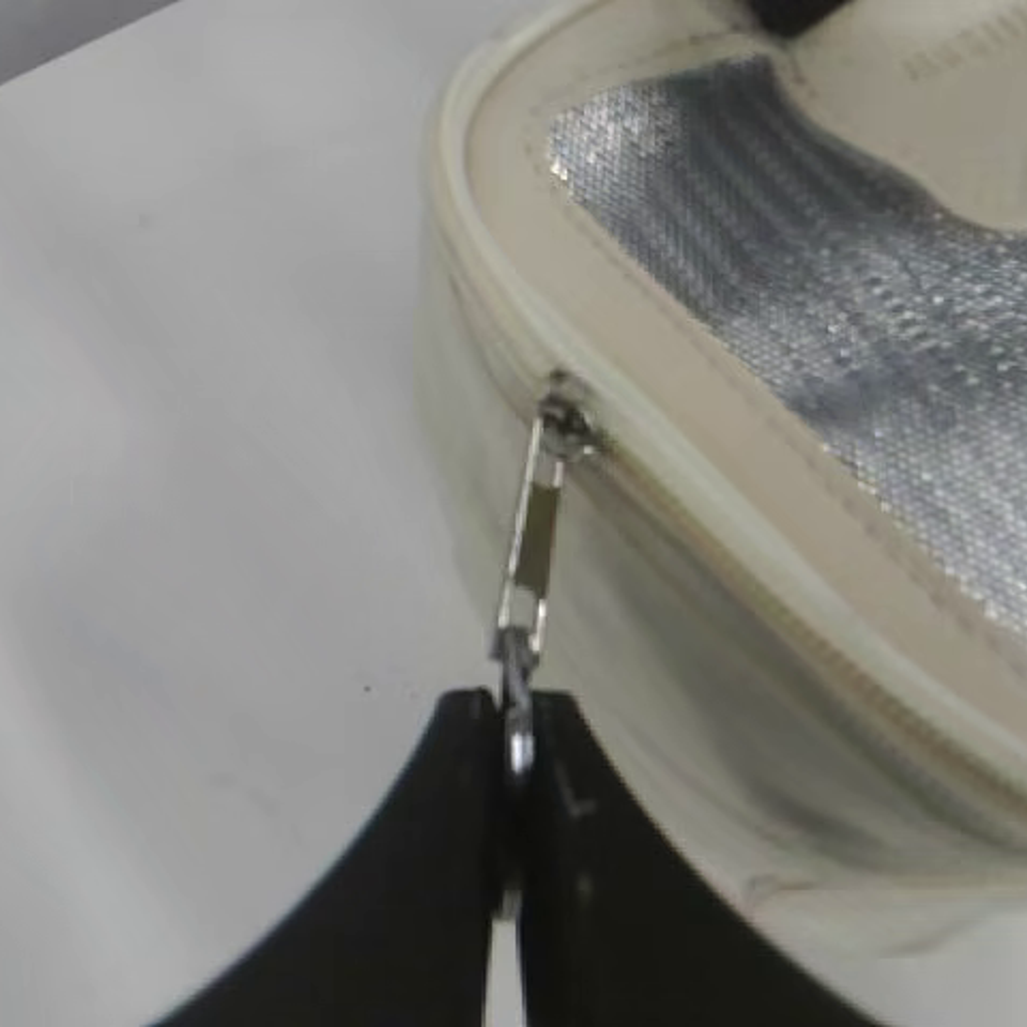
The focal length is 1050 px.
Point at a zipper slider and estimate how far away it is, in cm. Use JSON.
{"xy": [563, 437], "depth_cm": 12.3}
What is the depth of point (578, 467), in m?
0.127
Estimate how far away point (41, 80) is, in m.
0.365
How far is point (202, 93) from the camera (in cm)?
35.6
